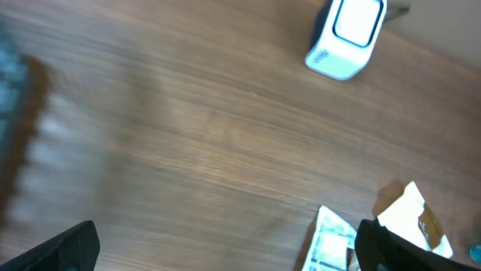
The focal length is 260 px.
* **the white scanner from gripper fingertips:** 16.4 inches.
